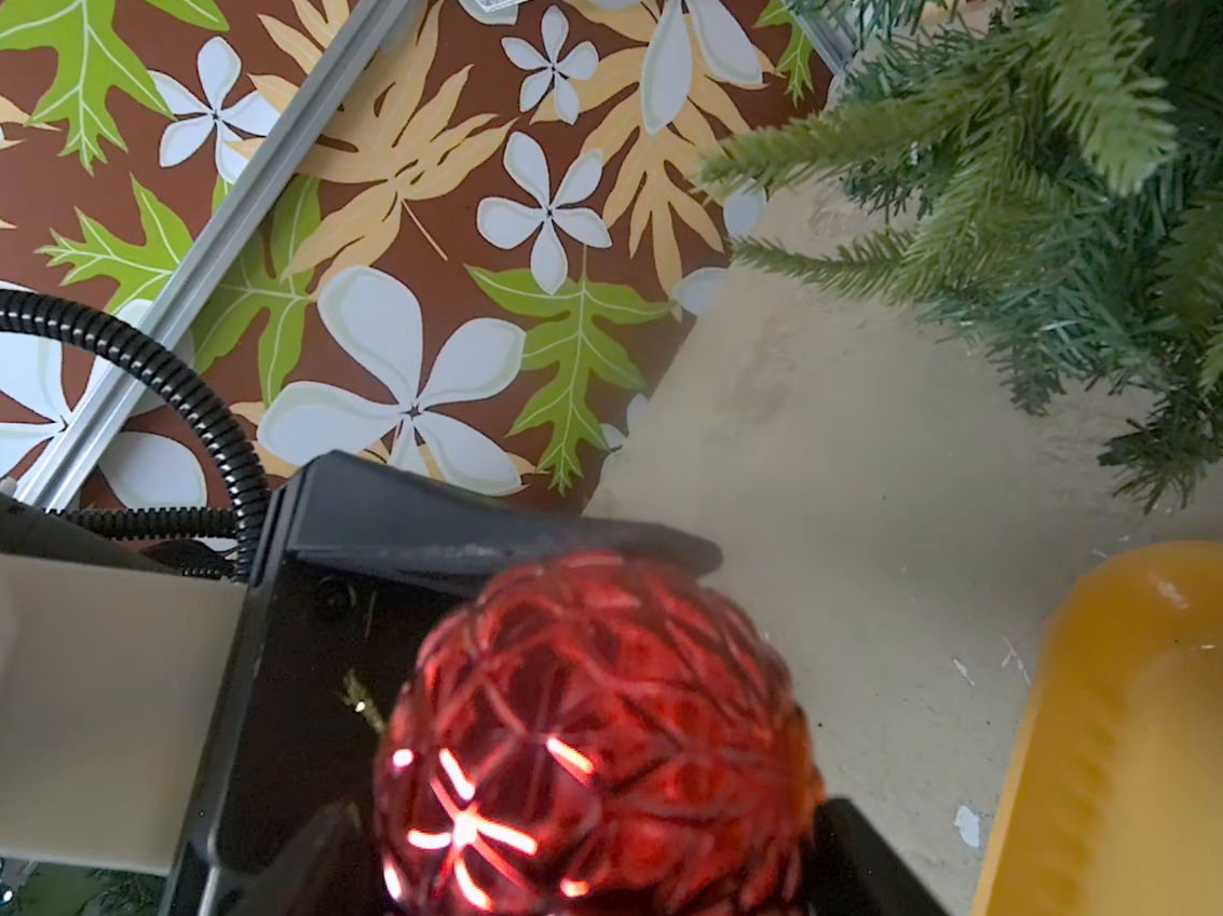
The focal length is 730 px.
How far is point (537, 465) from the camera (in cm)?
78.1
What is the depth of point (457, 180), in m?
0.684
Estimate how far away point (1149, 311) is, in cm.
20.9
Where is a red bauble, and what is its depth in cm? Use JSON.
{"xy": [597, 773], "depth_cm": 7.4}
